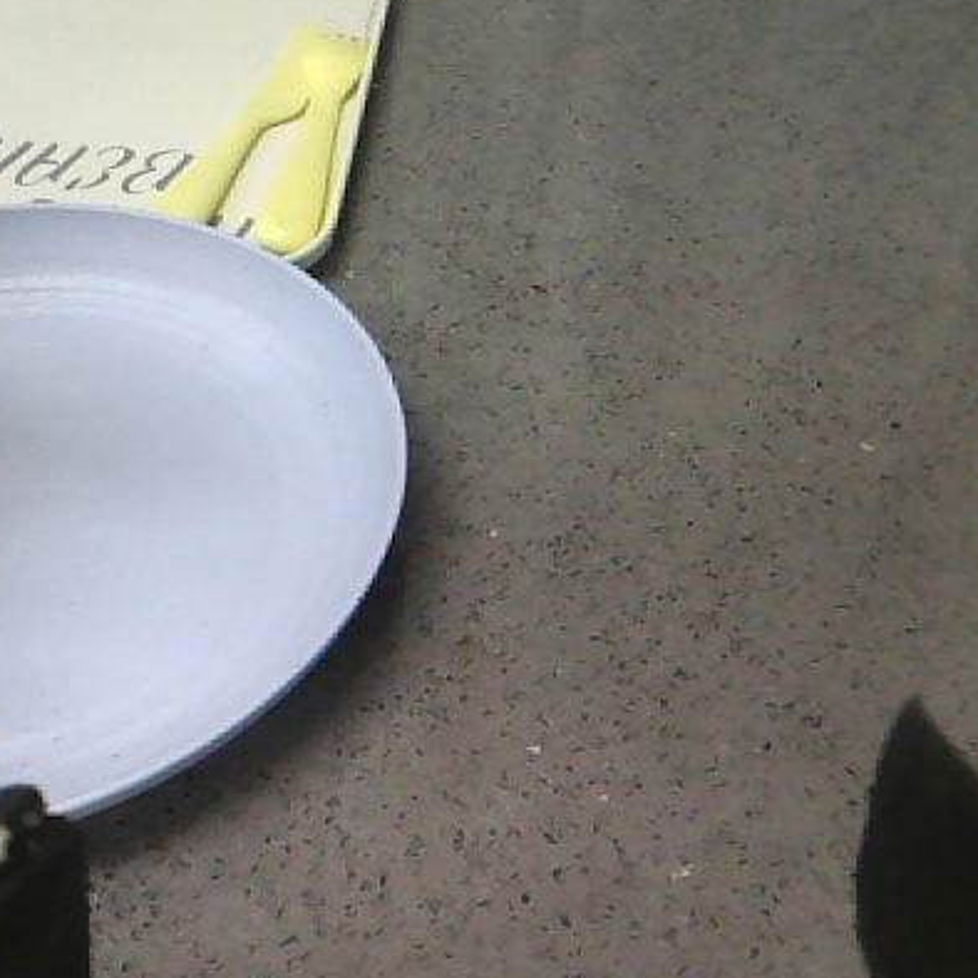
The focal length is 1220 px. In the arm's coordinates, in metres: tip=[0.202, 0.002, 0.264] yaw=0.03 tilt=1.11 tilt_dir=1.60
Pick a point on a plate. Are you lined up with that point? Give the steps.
Plate: pixel (45, 490)
Spot straight below the gripper: below the picture
Gap right in the picture ≈ -0.119 m
Gap up in the picture ≈ 0.197 m
Picture right, in the arm's axes = (cos(yaw), sin(yaw)) = (cos(0.03), sin(0.03)) = (1.000, 0.030)
Picture up, in the arm's axes = (-sin(yaw), cos(yaw)) = (-0.030, 1.000)
Move = gap right * picture right + gap up * picture up = -0.119 * (1.000, 0.030) + 0.197 * (-0.030, 1.000) = (-0.125, 0.193) m
New position = tip + move = (0.202, 0.002) + (-0.125, 0.193) = (0.077, 0.195) m
Length of the move = sqrt((-0.125)^2 + 0.193^2) = 0.230 m
Lined up (within 0.02 m)? 0.230 >= 0.02, so no
